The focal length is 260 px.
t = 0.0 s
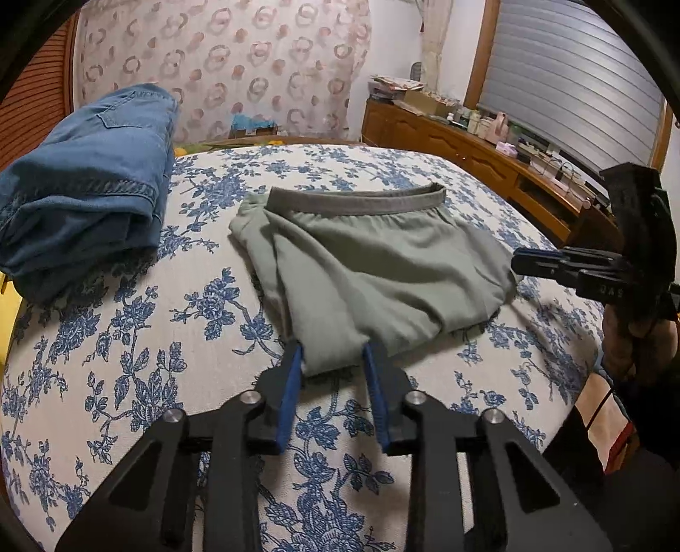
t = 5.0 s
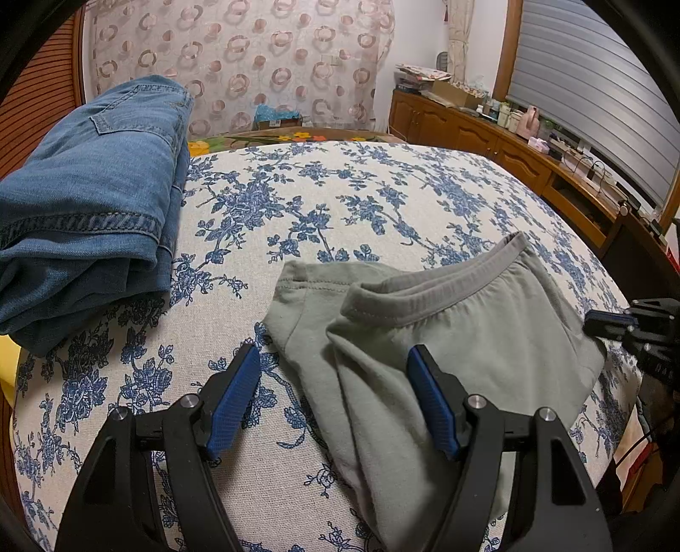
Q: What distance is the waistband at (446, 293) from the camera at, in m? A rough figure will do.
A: 0.13
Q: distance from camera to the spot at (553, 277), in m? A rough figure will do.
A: 0.19
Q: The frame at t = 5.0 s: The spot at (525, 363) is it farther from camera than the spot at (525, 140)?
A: No
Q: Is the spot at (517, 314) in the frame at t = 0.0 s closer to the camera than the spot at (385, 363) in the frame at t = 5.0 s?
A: No
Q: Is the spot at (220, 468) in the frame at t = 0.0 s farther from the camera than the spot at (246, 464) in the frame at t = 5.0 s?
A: No
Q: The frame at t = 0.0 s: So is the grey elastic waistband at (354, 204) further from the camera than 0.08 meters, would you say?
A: Yes
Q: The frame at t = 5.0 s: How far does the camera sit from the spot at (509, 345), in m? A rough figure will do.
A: 0.13
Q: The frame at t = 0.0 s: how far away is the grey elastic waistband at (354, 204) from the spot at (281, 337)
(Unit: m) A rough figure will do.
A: 0.10
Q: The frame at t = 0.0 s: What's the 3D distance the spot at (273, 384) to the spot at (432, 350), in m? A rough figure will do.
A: 0.10
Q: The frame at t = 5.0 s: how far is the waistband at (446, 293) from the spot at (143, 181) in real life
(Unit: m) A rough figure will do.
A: 0.17
